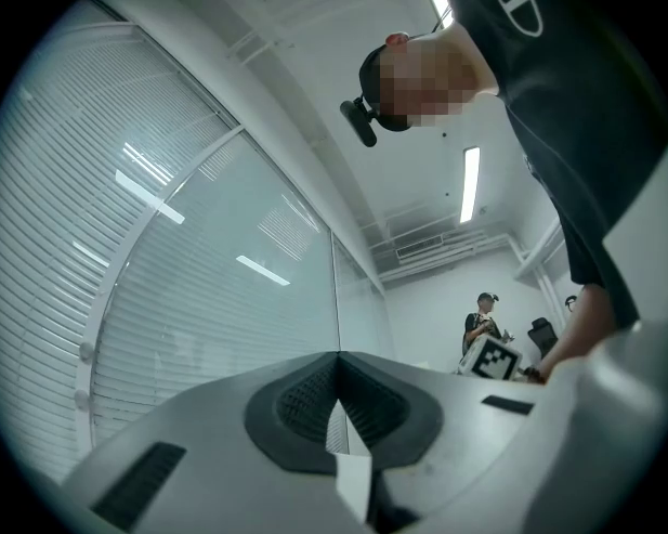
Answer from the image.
Point x=182, y=248 appears at a camera distance of 39 cm.
The distance from the camera to point x=358, y=268 is 230 cm.
The distance from the camera to point x=404, y=209 is 301 cm.
